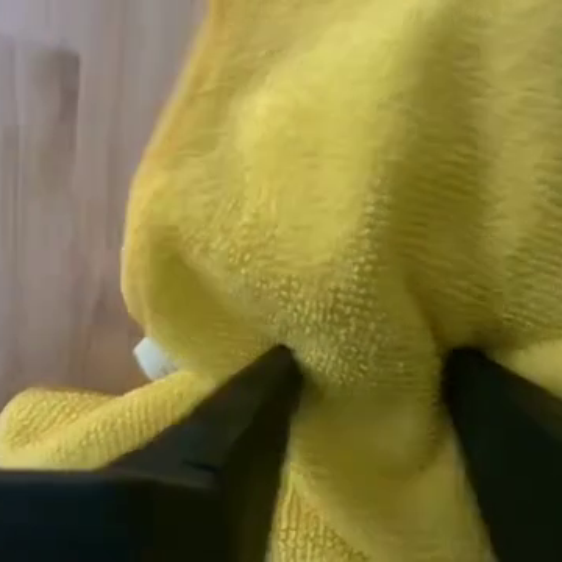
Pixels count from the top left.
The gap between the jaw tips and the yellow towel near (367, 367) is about 14 millimetres.
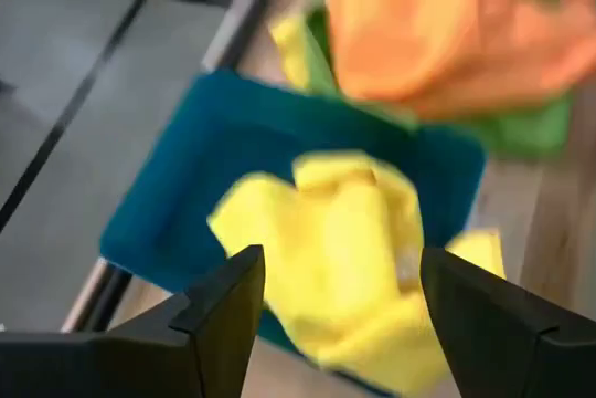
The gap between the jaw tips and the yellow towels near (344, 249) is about 118 millimetres.
